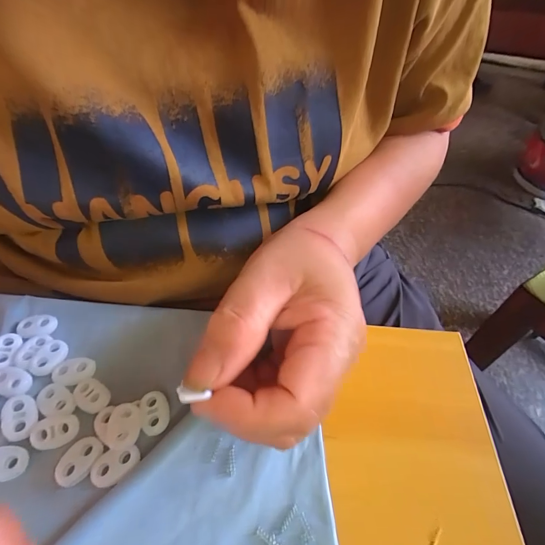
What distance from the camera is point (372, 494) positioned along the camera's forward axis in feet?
0.68

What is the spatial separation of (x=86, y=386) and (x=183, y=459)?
67 millimetres

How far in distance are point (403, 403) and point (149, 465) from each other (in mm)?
156

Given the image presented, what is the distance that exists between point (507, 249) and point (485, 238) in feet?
0.24

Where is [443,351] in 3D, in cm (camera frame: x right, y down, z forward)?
(10.9, 5.1, 21.8)

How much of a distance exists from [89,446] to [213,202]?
0.462ft

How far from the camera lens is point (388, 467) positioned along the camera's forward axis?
0.689ft

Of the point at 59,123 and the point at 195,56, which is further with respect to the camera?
the point at 195,56

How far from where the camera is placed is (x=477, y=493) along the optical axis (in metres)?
0.17

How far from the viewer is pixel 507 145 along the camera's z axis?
1.45m

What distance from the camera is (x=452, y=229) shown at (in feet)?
3.63

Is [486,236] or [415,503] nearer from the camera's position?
[415,503]

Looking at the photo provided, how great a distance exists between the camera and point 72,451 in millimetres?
166

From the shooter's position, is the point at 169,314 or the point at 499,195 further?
the point at 499,195

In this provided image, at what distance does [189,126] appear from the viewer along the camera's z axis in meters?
0.18

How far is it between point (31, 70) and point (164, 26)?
6.8 cm

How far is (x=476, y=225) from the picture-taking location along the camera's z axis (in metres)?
1.15

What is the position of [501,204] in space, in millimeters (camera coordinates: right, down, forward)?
(842, -250, 1256)

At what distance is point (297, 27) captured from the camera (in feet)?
0.59

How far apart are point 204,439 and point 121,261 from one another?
0.394 ft

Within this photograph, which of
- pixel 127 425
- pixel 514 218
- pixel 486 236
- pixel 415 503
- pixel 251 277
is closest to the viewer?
pixel 251 277

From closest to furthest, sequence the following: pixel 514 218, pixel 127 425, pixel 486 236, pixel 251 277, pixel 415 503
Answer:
pixel 251 277, pixel 127 425, pixel 415 503, pixel 486 236, pixel 514 218

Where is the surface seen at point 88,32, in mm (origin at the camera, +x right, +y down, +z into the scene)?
(-86, -112, 160)
